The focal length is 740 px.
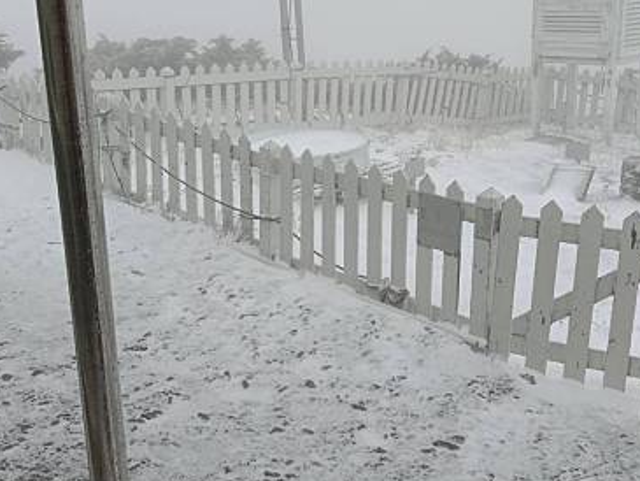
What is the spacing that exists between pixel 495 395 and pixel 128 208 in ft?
13.4

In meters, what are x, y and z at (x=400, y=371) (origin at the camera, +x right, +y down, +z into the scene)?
(0.42, 0.67, 3.85)

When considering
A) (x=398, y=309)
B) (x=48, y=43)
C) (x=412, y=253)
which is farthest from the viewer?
(x=412, y=253)

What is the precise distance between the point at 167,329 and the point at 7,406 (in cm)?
102

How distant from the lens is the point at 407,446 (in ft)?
10.5

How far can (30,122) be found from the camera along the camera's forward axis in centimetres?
847

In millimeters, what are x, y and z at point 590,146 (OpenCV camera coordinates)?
(4335, -1505, 11597)

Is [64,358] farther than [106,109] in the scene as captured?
No

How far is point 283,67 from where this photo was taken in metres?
11.9

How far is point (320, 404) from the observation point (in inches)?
138

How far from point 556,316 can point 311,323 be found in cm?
141

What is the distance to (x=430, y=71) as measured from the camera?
45.6 ft

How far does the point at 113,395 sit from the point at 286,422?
1.86 meters

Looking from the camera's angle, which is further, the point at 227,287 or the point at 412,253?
the point at 412,253

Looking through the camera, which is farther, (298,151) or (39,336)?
(298,151)

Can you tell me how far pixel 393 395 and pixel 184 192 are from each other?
3326 mm

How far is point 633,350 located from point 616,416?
148cm

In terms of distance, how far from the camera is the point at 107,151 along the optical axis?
7.02m

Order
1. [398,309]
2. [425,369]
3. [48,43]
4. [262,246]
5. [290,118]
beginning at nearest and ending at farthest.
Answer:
[48,43] → [425,369] → [398,309] → [262,246] → [290,118]

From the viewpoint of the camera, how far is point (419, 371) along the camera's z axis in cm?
385

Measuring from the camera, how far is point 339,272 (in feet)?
16.4

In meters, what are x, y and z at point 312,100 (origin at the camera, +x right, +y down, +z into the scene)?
(-0.12, -2.39, 12.54)

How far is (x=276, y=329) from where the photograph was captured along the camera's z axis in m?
4.31
